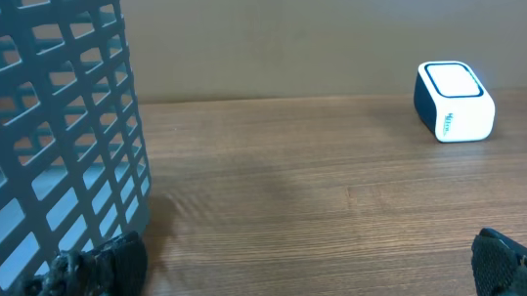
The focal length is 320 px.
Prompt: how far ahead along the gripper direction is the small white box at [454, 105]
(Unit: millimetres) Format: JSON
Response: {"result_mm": 353}

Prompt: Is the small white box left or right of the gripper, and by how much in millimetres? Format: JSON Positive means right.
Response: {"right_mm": 201}

